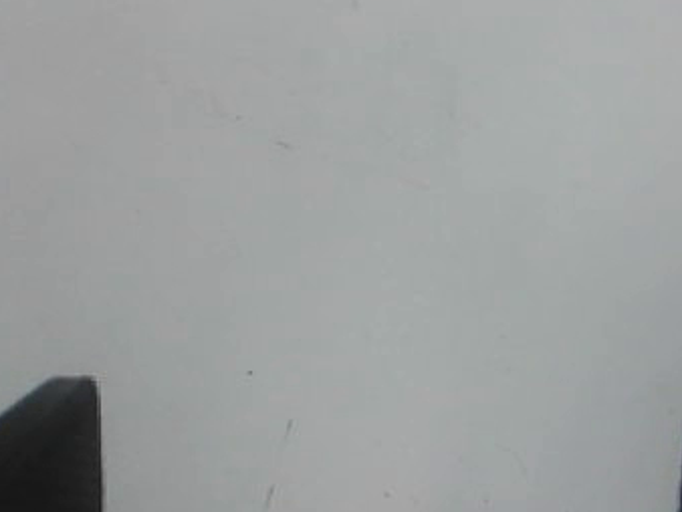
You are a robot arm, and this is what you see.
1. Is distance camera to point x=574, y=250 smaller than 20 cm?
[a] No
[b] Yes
a
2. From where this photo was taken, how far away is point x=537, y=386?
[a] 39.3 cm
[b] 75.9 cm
a
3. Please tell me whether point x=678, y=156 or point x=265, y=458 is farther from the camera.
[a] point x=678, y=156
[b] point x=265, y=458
a
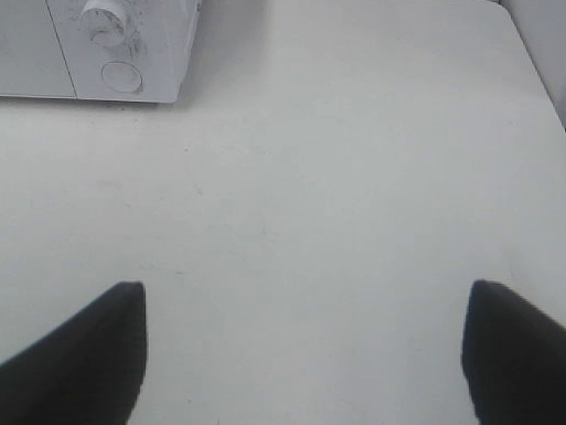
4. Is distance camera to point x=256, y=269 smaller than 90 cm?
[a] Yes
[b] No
a
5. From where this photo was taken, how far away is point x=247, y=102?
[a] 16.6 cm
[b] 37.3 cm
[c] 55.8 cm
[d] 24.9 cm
c
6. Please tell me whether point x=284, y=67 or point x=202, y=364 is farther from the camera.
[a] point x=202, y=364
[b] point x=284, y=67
b
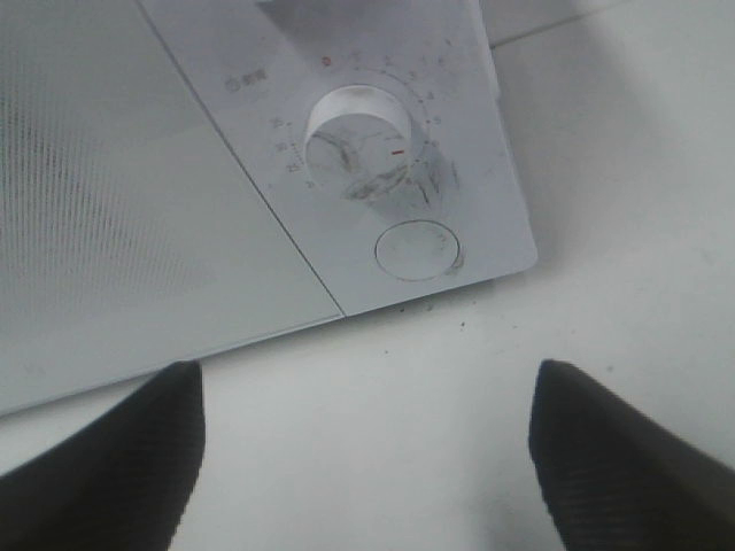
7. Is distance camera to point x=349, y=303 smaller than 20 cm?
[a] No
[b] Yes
a
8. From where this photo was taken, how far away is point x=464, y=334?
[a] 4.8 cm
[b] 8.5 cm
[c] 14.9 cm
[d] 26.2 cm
d
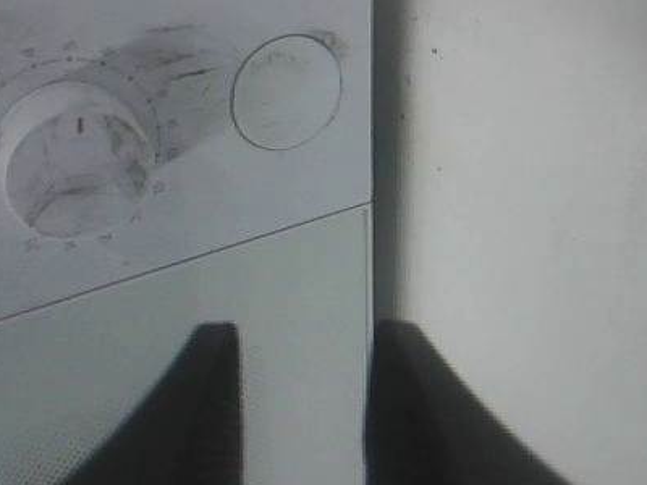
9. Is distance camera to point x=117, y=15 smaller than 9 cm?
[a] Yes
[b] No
b
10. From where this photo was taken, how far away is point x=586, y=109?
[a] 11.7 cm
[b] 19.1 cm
b
